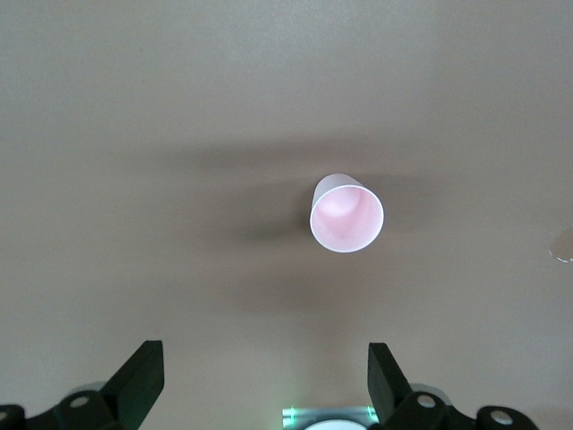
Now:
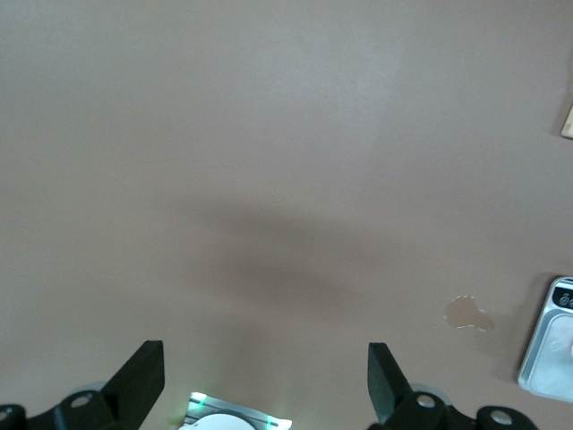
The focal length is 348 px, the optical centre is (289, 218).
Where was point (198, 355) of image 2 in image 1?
[278, 374]
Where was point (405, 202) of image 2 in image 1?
[484, 136]
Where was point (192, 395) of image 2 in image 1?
[284, 412]
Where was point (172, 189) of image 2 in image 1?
[188, 209]
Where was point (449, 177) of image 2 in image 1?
[538, 86]
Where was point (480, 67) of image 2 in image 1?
out of view
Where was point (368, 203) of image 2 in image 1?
[437, 152]
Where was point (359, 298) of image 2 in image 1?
[447, 264]
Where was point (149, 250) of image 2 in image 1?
[184, 286]
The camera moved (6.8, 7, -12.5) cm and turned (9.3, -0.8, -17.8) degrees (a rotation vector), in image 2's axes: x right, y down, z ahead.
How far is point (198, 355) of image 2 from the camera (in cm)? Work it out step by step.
Match in image 1: (278, 374)
Lens distortion: small
Corrected for the turn = (278, 374) rotated by (-9.3, 0.8, 17.8) degrees = (221, 435)
Shift in y = 435 - 355 = 80 px
Pixels from centre = 435 - 218 = 217 px
Depth = (focal length × move down - pixels from centre × move ahead) / shift = (348 × 7 - 217 × (-12.5)) / 80 = (2436 - (-2712.5)) / 80 = 5148.5 / 80 = 64.4 cm
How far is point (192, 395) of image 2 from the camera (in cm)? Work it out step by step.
Match in image 1: (284, 412)
Lens distortion: small
Corrected for the turn = (284, 412) rotated by (-9.3, 0.8, 17.8) degrees = (214, 481)
Shift in y = 481 - 395 = 86 px
Pixels from centre = 481 - 218 = 263 px
Depth = (focal length × move down - pixels from centre × move ahead) / shift = (348 × 7 - 263 × (-12.5)) / 86 = (2436 - (-3287.5)) / 86 = 5723.5 / 86 = 66.6 cm
